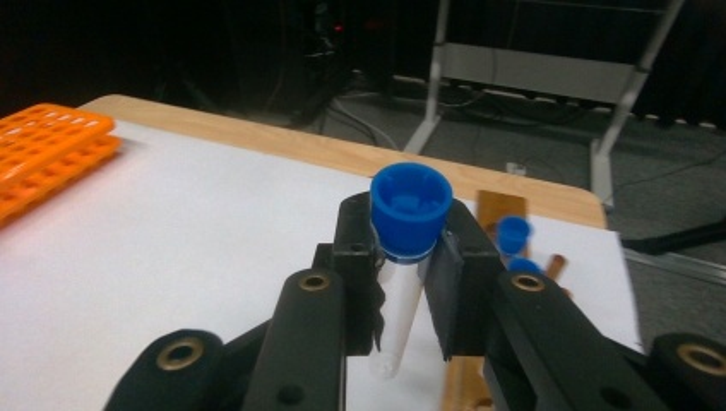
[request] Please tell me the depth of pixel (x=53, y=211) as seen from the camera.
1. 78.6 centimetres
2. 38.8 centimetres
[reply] 2. 38.8 centimetres
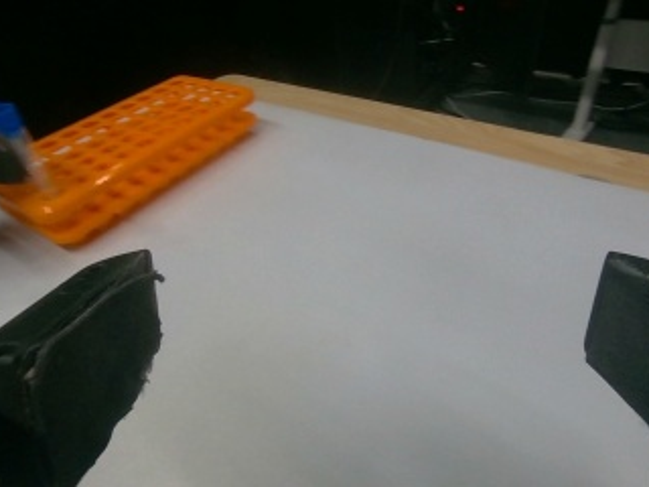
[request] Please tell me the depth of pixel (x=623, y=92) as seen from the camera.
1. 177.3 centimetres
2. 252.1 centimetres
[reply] 1. 177.3 centimetres
